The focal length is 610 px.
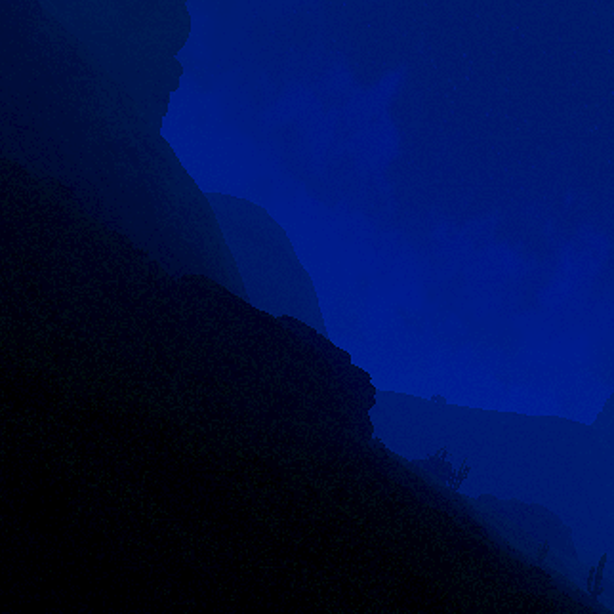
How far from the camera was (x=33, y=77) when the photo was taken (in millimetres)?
50902

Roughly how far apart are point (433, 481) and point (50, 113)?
45637 mm

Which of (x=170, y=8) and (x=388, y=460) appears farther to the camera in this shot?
(x=170, y=8)

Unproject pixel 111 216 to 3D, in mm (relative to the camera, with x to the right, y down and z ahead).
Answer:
(-13470, -5935, 47626)

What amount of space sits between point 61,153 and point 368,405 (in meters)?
28.1

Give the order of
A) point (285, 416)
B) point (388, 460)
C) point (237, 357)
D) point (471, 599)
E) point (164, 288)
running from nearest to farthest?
point (471, 599) < point (285, 416) < point (237, 357) < point (164, 288) < point (388, 460)

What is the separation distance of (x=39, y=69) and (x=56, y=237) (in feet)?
91.6

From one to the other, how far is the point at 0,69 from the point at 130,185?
11.0 meters

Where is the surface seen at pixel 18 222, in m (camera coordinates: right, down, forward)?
(-11.57, -3.15, 28.03)

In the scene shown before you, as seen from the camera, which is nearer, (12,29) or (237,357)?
(237,357)

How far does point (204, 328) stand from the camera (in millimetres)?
33637

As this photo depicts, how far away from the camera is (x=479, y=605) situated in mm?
17223

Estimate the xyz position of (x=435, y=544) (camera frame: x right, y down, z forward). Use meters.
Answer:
(4.70, 8.75, 20.97)

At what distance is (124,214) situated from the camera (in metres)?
50.1

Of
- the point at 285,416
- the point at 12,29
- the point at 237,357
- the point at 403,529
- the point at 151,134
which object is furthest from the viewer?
the point at 151,134

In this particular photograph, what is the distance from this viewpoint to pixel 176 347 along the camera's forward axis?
92.8ft

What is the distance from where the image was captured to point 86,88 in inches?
2200

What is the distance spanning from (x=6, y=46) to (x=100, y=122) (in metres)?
7.51

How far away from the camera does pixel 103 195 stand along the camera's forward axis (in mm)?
48937

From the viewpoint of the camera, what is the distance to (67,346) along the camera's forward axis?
21.1 metres

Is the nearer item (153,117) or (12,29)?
(12,29)

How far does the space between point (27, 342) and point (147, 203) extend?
37638 millimetres

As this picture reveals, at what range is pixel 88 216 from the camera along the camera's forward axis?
133ft
